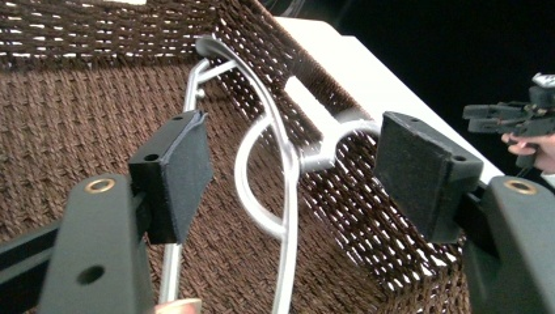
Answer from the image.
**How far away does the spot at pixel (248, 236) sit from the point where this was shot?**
about 25.6 cm

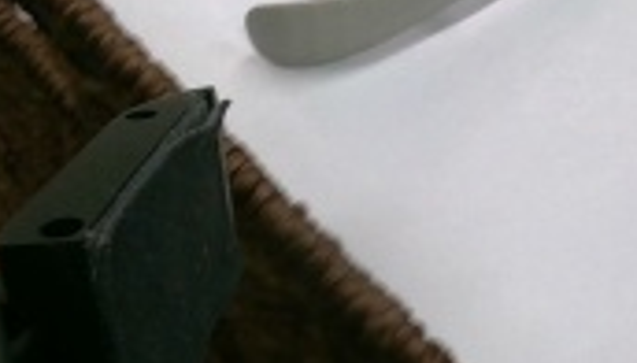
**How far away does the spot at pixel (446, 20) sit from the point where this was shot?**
about 31.3 cm

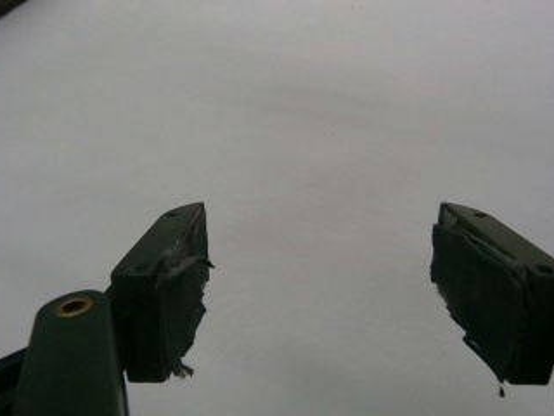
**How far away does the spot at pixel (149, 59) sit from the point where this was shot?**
about 30.4 cm

